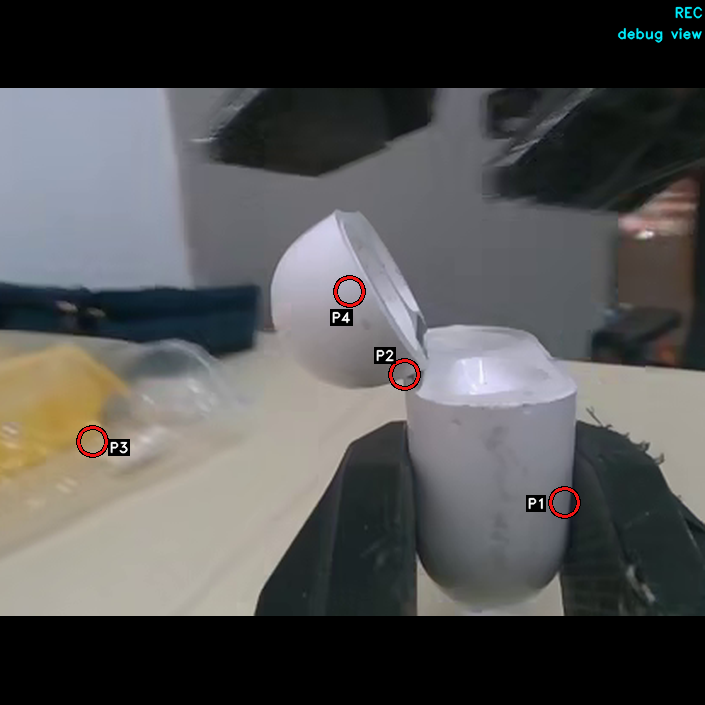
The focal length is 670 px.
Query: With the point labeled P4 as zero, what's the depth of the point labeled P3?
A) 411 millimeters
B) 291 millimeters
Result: A)
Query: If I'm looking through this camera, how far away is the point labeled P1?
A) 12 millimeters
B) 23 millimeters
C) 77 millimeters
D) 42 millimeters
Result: C)
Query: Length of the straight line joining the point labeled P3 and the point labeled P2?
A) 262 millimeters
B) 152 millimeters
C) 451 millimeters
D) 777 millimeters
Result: C)
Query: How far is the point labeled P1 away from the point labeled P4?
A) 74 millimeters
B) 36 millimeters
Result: B)
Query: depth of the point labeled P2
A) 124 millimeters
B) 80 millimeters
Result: B)
